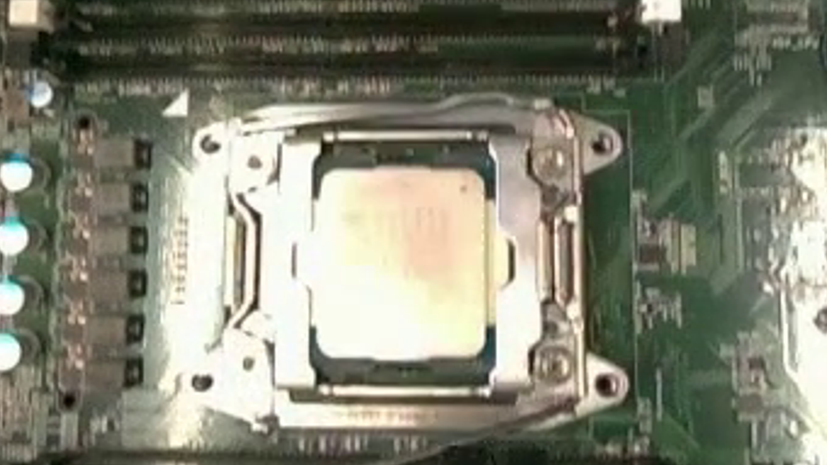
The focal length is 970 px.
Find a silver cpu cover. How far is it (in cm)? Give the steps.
Pixel: (385, 261)
Edges: (187, 271), (581, 259)
Apparent size = √((581 − 187)² + (271 − 259)²) = 394 px
True size ≈ 9.3 cm
Depth = focal length × true size / apparent size = 970 × 9.3 / 394 = 22.9 cm
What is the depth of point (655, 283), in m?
0.225
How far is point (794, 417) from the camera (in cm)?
22.0
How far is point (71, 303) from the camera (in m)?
0.228
